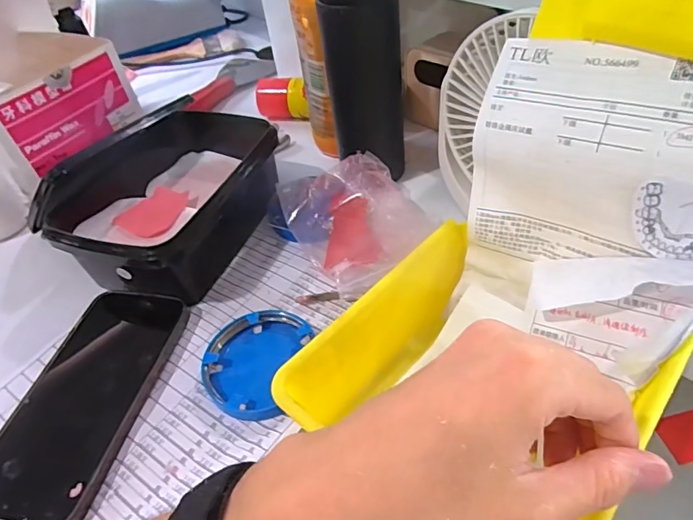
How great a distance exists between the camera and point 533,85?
0.243 meters

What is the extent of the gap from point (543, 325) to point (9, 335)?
15.67 inches

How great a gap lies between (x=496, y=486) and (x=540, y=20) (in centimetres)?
22.9

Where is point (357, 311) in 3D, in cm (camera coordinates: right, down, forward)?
(0.6, 3.0, 27.2)

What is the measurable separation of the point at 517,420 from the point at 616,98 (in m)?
0.166

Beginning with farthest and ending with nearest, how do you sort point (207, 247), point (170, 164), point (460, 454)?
point (170, 164) → point (207, 247) → point (460, 454)

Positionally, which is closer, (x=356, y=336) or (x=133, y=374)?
(x=356, y=336)

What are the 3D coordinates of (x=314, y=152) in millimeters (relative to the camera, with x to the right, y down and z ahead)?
(-35, -120, 531)

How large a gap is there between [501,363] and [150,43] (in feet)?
2.713

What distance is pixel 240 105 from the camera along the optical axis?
2.079ft

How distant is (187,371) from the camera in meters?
0.337

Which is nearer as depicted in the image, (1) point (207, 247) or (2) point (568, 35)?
(2) point (568, 35)

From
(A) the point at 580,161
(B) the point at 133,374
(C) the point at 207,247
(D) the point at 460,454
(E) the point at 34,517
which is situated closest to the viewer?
(D) the point at 460,454

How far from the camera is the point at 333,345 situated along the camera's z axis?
26.4 cm

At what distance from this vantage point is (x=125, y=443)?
30.4 cm

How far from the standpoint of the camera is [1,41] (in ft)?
1.583

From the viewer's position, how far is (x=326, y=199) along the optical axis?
41.4 centimetres

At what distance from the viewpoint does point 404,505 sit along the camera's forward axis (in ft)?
0.494

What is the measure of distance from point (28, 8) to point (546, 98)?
1.742 feet

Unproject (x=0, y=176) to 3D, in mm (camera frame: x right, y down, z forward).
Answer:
(-320, -77, 450)

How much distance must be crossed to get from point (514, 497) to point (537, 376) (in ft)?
0.136

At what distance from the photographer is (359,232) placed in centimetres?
39.3

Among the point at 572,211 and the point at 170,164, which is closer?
the point at 572,211
